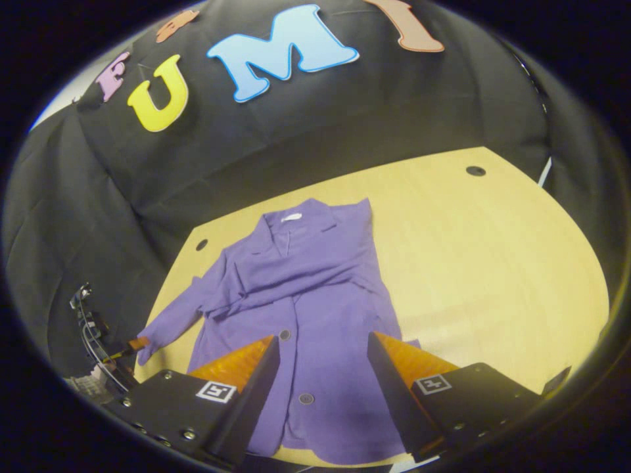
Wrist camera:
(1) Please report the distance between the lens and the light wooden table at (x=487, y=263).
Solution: approximately 25.2 centimetres
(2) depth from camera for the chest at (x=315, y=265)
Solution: approximately 35.5 centimetres
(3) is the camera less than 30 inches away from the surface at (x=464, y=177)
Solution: yep
